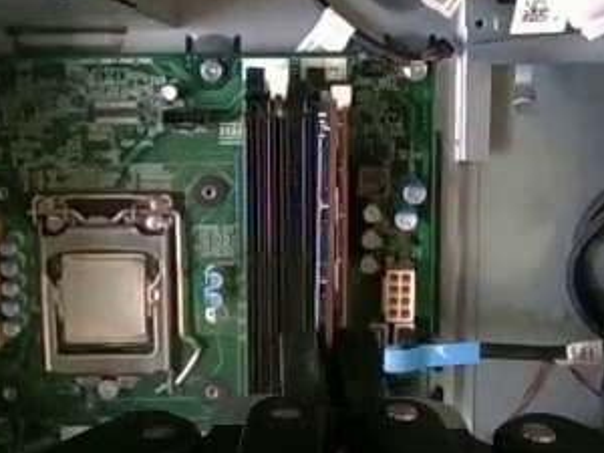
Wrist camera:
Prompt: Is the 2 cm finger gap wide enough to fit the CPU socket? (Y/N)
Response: N.

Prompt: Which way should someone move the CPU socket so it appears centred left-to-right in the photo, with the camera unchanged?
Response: Right.

